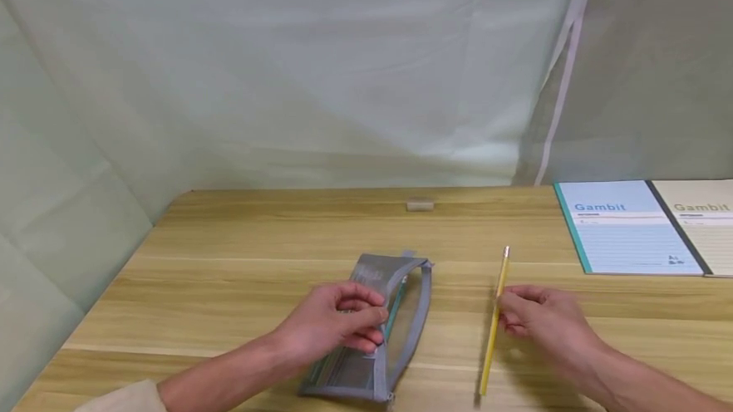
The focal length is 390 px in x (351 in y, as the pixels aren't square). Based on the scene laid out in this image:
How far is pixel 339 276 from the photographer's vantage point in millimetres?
572

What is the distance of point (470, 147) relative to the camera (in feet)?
2.053

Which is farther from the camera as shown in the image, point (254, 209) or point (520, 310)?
point (254, 209)

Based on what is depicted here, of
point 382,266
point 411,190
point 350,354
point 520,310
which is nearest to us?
point 520,310

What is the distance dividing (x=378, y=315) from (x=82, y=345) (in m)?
0.414

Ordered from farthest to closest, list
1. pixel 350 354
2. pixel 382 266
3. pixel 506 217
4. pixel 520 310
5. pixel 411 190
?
1. pixel 411 190
2. pixel 506 217
3. pixel 382 266
4. pixel 350 354
5. pixel 520 310

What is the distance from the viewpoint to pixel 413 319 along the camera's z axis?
0.504 m

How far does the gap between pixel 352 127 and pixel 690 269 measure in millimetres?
519

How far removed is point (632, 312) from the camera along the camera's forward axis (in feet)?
1.573

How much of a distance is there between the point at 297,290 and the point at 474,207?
0.325 m

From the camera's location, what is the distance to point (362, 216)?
0.669 metres

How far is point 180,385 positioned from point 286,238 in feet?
1.121

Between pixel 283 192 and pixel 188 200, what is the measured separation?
188 millimetres

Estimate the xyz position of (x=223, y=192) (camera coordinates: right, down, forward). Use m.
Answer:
(-0.274, -0.028, 0.760)

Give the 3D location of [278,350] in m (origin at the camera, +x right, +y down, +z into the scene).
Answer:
(-0.077, 0.141, 0.350)

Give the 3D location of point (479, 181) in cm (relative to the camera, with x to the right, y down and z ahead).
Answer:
(20.2, -4.8, 68.9)

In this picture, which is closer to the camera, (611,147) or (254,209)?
(611,147)

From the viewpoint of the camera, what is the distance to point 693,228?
1.845ft

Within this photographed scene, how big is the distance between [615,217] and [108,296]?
786 millimetres

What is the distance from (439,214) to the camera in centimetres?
65.4

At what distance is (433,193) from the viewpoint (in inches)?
27.62

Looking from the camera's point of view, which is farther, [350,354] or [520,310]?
[350,354]

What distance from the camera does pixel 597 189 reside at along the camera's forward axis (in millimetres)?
646
